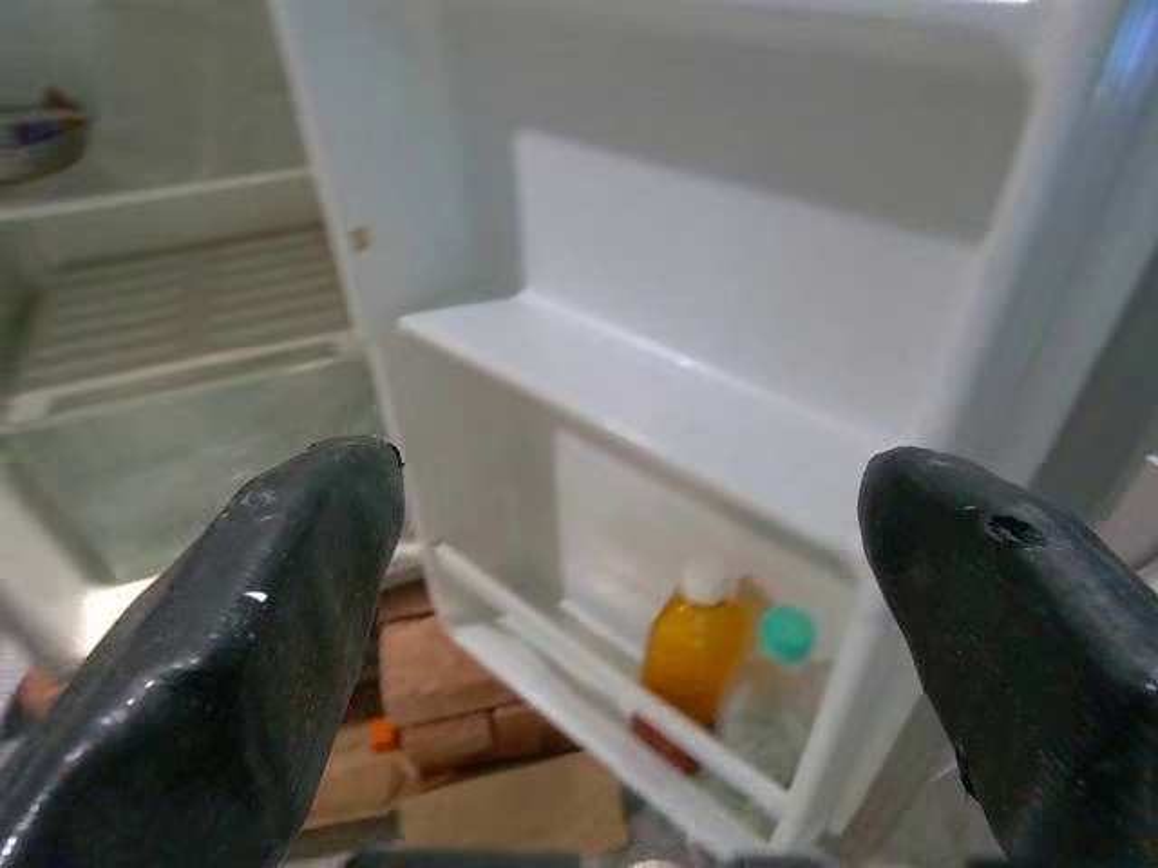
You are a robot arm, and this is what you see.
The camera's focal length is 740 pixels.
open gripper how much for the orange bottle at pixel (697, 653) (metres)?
0.062
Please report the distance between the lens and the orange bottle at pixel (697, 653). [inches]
18.3
